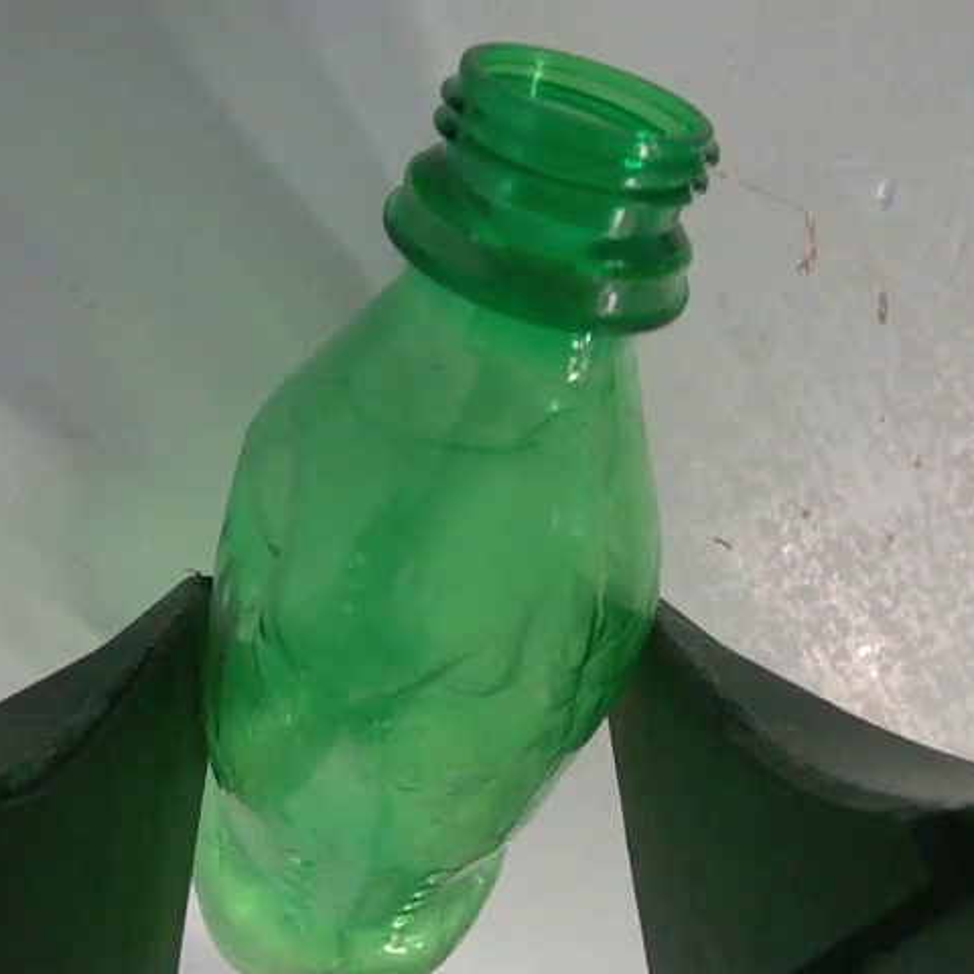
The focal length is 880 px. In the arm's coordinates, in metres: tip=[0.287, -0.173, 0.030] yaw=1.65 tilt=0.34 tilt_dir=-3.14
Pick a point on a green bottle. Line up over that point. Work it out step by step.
Green bottle: at (439, 559)
Going straight down, the gripper lands at: (422, 592)
Gap right in the image ≈ 0.002 m
Gap up in the image ≈ 0.032 m
Image right, in the arm's axes = (cos(yaw), sin(yaw)) = (cos(1.65), sin(1.65)) = (-0.079, 0.997)
Image up, in the arm's axes = (-sin(yaw), cos(yaw)) = (-0.997, -0.079)
Move = gap right · image right + gap up · image up = 0.002 · (-0.079, 0.997) + 0.032 · (-0.997, -0.079) = (-0.032, -0.001) m
New position = tip + move = (0.287, -0.173) + (-0.032, -0.001) = (0.255, -0.174) m
Distance to move = √((-0.032)² + (-0.001)²) = 0.032 m
Already lined up (within 0.02 m)? 0.032 ≥ 0.02, so no
